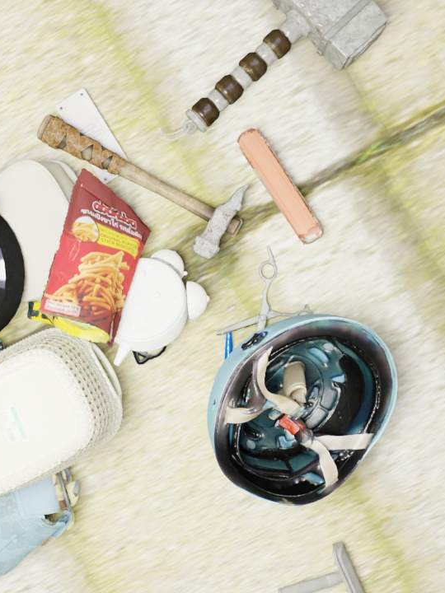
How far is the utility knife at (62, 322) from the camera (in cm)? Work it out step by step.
Edge pixels: (27, 307), (108, 339)
True span across the view ≈ 12.9 cm
Span in the image = √((108 - 27)² + (339 - 307)²) = 87 px
Focal length ≈ 760 px
Distance = focal length · true span / span in the image = 760 · 12.9 / 87 = 112.7 cm
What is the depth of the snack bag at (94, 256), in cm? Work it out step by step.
Edge pixels: (117, 195), (70, 334)
True span across the view ≈ 19.5 cm
Span in the image = √((117 - 70)² + (334 - 195)²) = 147 px
Distance = focal length · true span / span in the image = 760 · 19.5 / 147 = 100.8 cm
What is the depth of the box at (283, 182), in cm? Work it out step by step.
Edge pixels: (243, 131), (315, 240)
True span across the view ≈ 18.3 cm
Span in the image = √((315 - 243)² + (240 - 131)²) = 131 px
Distance = focal length · true span / span in the image = 760 · 18.3 / 131 = 106.2 cm
